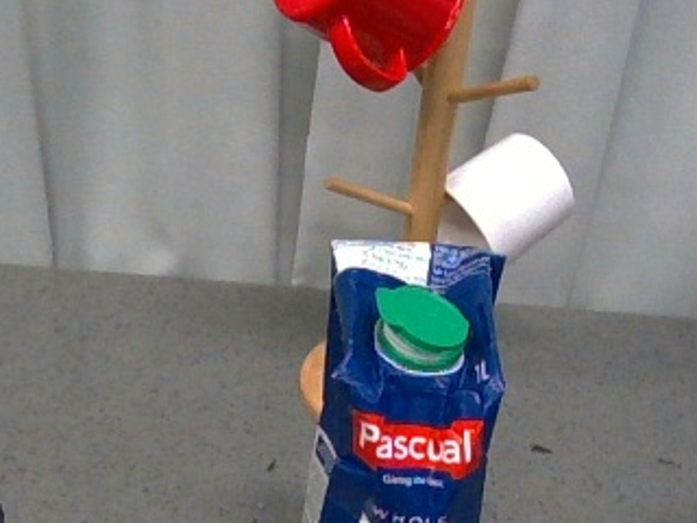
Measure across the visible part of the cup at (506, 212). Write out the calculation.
Physical size ~ 6.1 cm
Opposite edges: (472, 160), (529, 246)
Size in the image = sqrt((529 - 472)**2 + (246 - 160)**2) = 103 px
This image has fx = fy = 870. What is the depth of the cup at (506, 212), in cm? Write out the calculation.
Distance from the camera = focal length * physical size / size in the image = 870 * 6.1 / 103 = 51.5 cm
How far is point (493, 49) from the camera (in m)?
0.606
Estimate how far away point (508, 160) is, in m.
0.517
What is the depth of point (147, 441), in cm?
54.1
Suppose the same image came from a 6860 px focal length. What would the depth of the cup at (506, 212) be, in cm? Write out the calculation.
Distance from the camera = focal length * physical size / size in the image = 6860 * 6.1 / 103 = 406.3 cm
